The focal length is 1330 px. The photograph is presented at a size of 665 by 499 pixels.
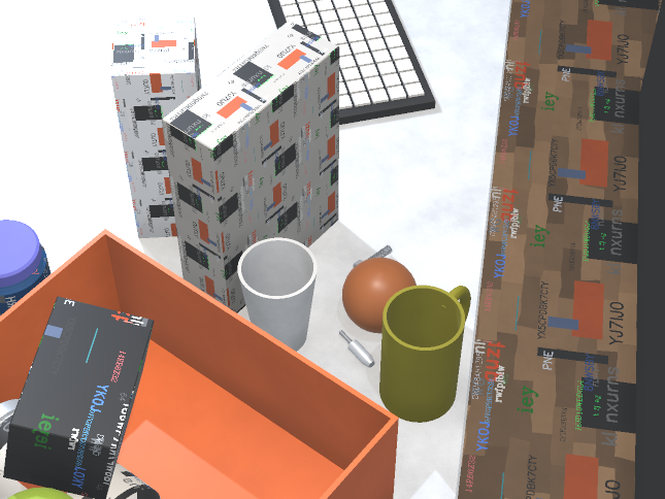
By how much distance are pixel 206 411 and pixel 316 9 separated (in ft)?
1.69

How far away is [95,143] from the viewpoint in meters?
1.33

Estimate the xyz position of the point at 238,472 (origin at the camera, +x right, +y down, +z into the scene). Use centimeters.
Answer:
(-7.6, 18.2, 108.5)

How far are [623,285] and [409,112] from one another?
0.94 m

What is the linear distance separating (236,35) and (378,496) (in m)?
0.60

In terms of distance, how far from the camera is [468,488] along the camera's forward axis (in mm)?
1945

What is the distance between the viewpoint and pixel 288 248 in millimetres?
1133

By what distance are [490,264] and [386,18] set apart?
85.9cm

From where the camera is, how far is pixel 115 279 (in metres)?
1.14

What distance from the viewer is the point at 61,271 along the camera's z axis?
107.2 centimetres

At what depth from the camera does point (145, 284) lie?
1.11 meters

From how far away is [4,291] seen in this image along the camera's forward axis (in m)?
1.06

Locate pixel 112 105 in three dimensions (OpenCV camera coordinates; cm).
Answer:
(-22.5, -14.7, 136.9)

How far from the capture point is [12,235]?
3.534 feet

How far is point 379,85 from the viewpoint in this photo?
1365mm

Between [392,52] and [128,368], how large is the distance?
558 mm

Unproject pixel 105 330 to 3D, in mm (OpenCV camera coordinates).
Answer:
(-168, 60, 993)
